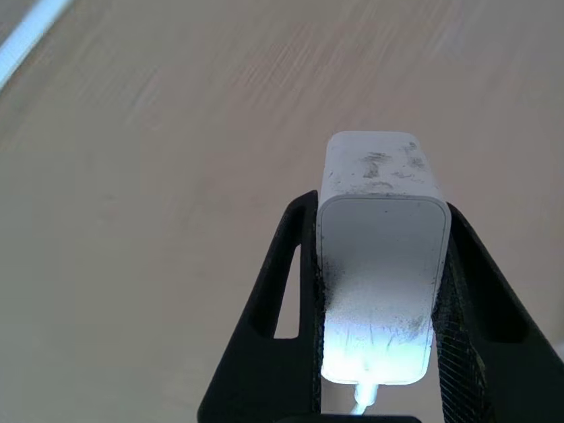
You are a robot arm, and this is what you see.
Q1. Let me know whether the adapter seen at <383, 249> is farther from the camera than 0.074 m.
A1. yep

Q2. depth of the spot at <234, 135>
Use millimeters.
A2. approx. 320 mm

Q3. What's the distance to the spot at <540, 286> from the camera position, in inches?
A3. approx. 11.3 in

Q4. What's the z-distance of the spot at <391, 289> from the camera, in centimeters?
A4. approx. 9.9 cm

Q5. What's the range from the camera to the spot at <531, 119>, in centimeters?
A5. approx. 31.2 cm

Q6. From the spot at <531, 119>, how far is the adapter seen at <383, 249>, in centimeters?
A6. approx. 28.4 cm

